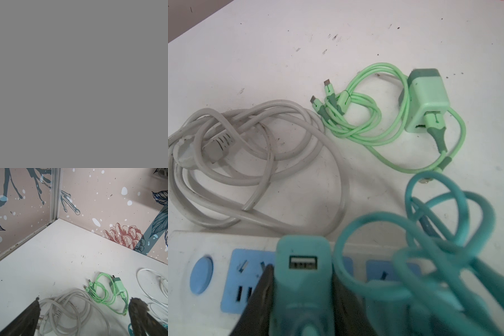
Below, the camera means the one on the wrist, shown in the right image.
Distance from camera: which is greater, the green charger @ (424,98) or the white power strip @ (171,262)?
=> green charger
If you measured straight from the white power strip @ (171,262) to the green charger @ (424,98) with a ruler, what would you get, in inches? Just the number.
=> 9.0
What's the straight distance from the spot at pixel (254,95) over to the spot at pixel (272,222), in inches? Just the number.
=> 6.2
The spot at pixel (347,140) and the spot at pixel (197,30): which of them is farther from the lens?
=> spot at pixel (197,30)
